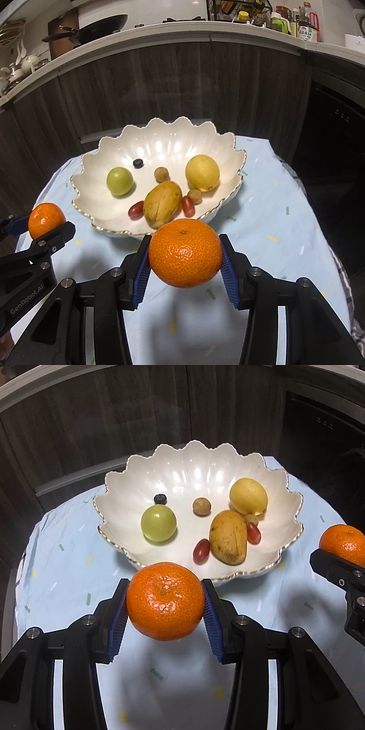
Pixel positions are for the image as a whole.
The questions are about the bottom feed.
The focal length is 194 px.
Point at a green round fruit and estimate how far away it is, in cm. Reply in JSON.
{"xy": [158, 523], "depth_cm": 24.2}
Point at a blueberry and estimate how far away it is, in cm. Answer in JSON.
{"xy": [161, 499], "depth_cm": 30.9}
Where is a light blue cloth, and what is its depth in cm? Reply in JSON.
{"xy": [66, 566], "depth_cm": 25.5}
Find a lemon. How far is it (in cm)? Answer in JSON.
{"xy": [248, 496], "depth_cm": 25.0}
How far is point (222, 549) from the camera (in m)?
0.22
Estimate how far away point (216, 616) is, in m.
0.08
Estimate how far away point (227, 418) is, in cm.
57.7
